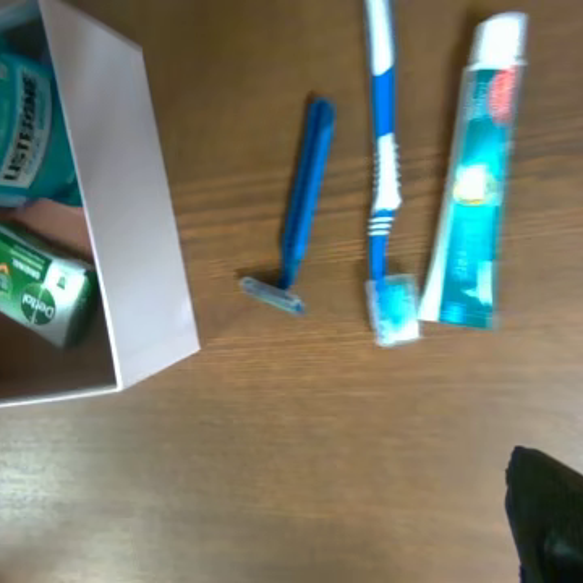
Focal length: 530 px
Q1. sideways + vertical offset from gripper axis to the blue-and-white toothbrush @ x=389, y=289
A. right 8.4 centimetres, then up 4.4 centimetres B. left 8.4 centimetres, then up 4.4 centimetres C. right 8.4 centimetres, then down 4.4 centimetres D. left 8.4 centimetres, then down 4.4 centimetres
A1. C.

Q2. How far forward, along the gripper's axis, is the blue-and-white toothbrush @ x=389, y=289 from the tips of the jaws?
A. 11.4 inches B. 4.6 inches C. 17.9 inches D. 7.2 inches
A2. D.

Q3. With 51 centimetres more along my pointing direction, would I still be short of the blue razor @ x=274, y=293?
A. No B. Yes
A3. A.

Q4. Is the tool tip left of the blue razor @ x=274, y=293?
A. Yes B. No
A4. A.

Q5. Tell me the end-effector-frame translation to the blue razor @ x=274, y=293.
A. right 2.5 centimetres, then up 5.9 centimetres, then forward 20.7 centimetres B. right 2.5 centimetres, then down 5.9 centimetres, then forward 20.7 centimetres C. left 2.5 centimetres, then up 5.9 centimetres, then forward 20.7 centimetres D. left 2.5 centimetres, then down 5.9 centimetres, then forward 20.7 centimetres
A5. B.

